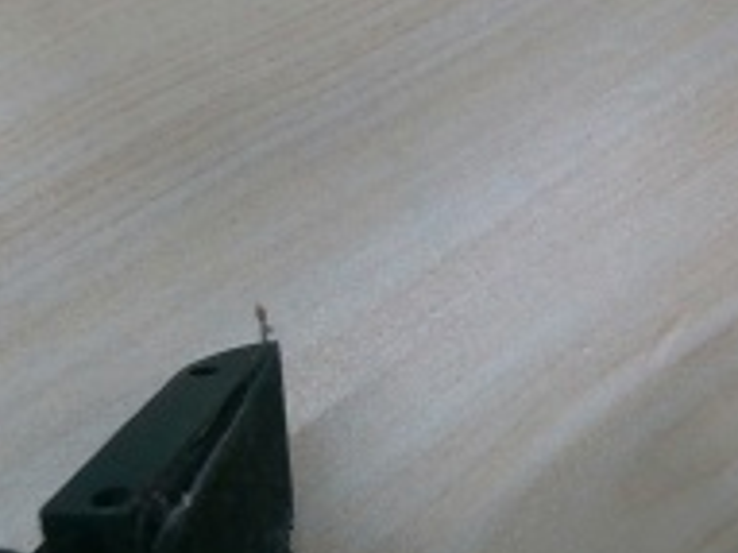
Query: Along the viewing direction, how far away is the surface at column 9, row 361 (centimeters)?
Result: 12 centimeters
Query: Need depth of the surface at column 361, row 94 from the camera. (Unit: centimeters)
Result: 14 centimeters
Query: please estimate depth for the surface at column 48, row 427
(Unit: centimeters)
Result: 12 centimeters
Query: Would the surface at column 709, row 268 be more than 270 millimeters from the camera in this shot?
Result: no
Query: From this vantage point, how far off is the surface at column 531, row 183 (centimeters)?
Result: 13 centimeters
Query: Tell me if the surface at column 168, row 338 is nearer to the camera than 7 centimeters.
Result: no
